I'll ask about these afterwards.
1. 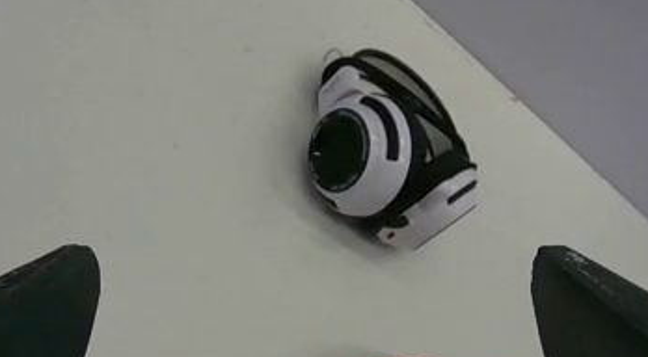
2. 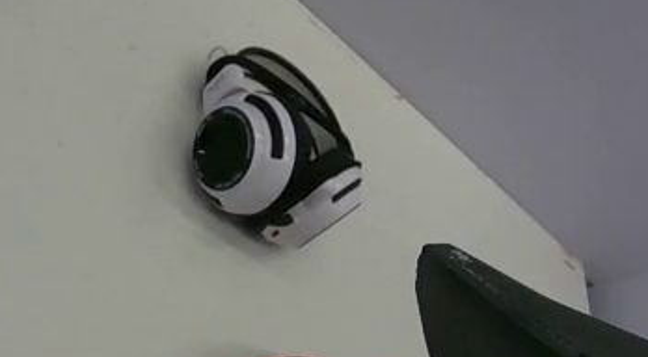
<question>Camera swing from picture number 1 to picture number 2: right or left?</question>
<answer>Right</answer>
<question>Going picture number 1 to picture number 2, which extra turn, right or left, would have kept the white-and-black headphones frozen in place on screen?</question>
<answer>Left</answer>
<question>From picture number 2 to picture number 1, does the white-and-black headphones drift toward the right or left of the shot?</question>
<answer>Right</answer>
